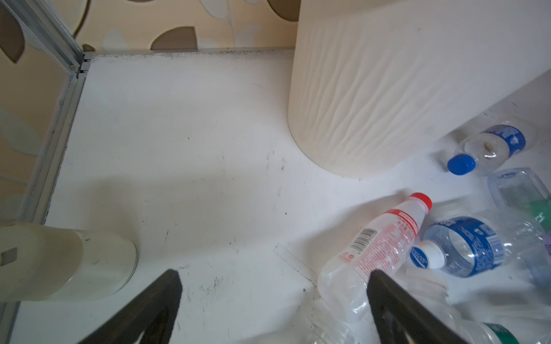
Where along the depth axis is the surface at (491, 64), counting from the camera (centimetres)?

Roughly 12.6 cm.

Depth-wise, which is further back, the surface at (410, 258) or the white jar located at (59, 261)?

The surface at (410, 258).

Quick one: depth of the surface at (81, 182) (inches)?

Roughly 10.4 in.

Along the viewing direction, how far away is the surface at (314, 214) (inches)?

Roughly 11.0 in.

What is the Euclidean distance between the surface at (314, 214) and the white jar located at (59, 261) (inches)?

Roughly 10.2 in.

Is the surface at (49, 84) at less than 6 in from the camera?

Nope.

